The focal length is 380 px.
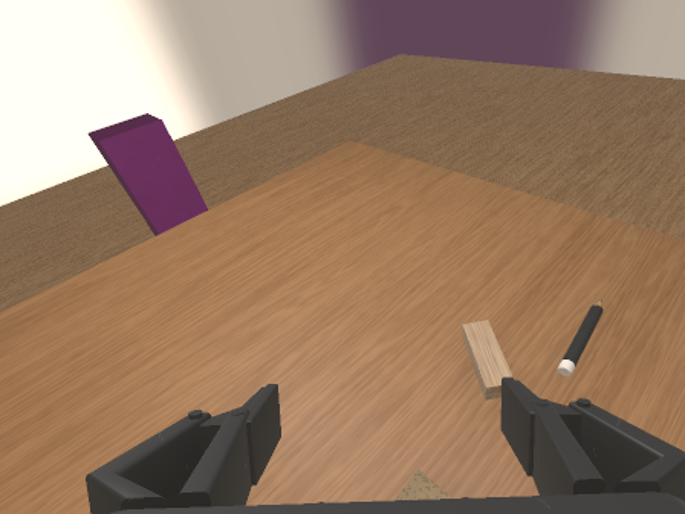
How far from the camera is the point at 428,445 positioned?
1.275 ft

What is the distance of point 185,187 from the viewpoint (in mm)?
2309

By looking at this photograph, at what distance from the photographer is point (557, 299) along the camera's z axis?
19.90 inches

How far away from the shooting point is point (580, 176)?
2.413m

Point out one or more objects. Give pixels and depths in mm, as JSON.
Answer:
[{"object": "block", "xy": [485, 358], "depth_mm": 427}, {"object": "marker", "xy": [580, 340], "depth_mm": 427}]

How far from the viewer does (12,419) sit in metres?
0.551

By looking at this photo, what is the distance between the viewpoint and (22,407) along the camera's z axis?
0.564m

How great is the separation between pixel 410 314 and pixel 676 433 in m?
0.334

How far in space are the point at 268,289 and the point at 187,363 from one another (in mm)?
165

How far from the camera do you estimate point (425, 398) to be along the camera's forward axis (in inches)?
17.06

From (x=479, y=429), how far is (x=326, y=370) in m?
0.206

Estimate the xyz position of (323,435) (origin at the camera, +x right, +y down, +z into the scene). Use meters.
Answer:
(-0.021, 0.206, 0.428)

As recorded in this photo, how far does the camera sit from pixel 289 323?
0.582m

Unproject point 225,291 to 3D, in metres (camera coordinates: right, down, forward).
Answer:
(-0.196, 0.061, 0.676)
